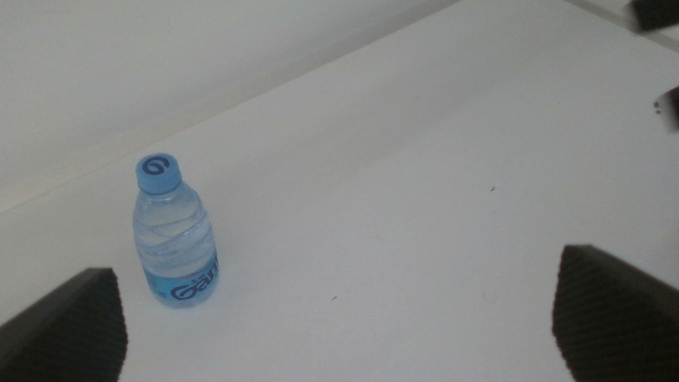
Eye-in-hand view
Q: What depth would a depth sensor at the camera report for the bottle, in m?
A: Around 0.44 m
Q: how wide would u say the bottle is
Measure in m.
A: Around 0.06 m
